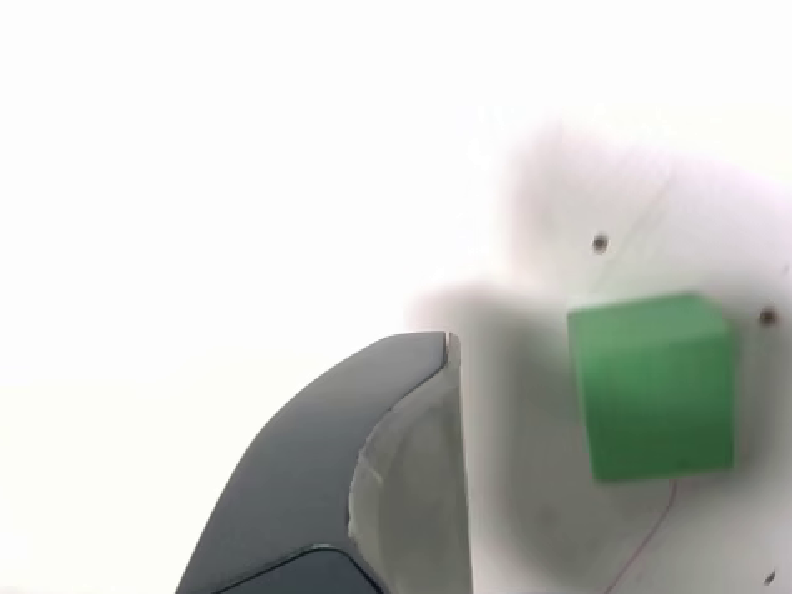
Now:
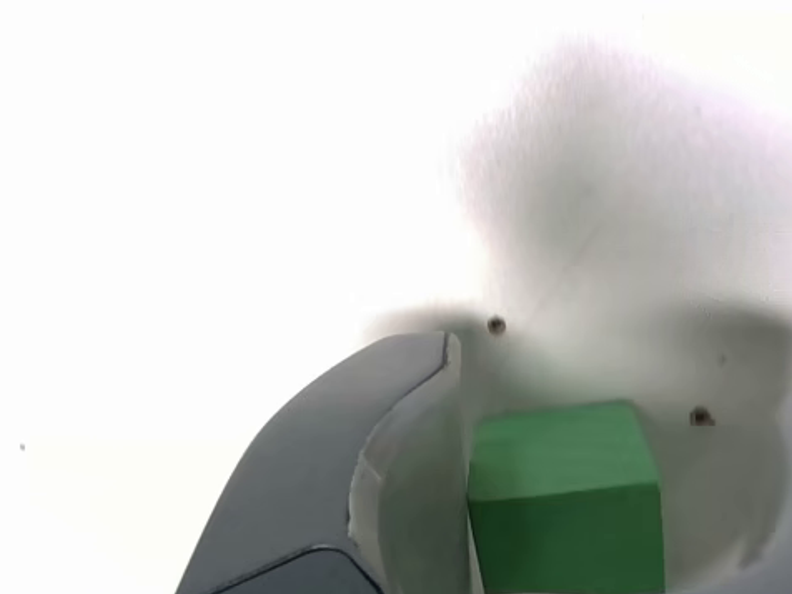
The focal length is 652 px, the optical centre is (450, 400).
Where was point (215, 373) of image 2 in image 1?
[365, 284]
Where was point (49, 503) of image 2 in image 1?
[216, 405]
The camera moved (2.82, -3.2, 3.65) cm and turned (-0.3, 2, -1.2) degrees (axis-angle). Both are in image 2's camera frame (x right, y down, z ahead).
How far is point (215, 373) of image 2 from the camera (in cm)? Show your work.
In image 1: (365, 284)
Lens distortion: small
Without the rotation = (365, 284) rotated by (0.3, -2, 1.2) degrees = (344, 278)
Disparity in x = 344 - 215 = 129 px
Pixels from centre = 344 - 450 = -106 px
Depth = (focal length * move right - pixels from centre * move ahead) / disparity = (652 * 2.82 - (-106) * 3.65) / 129 = (1838.64 - (-386.9)) / 129 = 2225.54 / 129 = 17.3 cm
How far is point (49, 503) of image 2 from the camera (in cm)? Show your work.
In image 1: (216, 405)
Lens distortion: small
Without the rotation = (216, 405) rotated by (0.3, -2, 1.2) degrees = (190, 396)
Disparity in x = 190 - 49 = 141 px
Pixels from centre = 190 - 450 = -260 px
Depth = (focal length * move right - pixels from centre * move ahead) / disparity = (652 * 2.82 - (-260) * 3.65) / 141 = (1838.64 - (-949)) / 141 = 2787.64 / 141 = 19.8 cm
